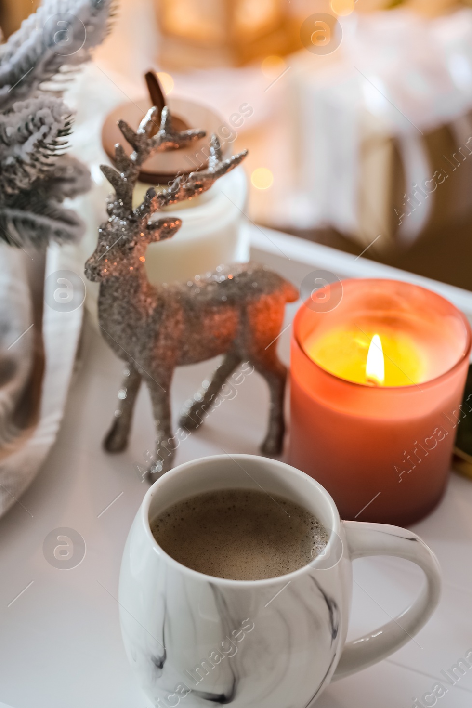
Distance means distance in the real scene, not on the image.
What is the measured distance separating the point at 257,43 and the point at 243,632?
1.30m

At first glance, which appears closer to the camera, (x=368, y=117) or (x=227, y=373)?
(x=227, y=373)

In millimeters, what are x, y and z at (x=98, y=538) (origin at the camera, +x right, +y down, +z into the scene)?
(-90, 121, 654)

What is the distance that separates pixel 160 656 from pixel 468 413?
1.12ft

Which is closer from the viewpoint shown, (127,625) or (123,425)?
(127,625)

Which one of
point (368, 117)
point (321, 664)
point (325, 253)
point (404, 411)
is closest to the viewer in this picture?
point (321, 664)

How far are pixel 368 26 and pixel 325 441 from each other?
3.31 feet

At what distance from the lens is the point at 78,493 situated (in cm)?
68

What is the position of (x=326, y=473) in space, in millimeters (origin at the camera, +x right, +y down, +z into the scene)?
(58, 77, 647)

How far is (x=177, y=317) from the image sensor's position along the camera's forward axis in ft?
2.08

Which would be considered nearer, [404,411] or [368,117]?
[404,411]

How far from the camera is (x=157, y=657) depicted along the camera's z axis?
0.49 meters

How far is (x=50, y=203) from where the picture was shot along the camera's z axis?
0.67m

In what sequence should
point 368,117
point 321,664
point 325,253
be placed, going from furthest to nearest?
point 368,117, point 325,253, point 321,664

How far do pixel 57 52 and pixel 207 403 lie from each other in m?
0.25

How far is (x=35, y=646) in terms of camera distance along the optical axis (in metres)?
0.59

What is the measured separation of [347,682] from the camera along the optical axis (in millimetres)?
567

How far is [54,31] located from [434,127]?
847 mm

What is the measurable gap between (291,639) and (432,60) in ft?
3.69

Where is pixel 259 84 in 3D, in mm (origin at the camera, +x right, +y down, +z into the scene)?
(35, -416, 1594)

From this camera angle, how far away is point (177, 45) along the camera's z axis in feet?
5.25

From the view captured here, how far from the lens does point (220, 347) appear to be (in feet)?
2.17

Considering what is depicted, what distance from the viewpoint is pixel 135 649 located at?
19.8 inches
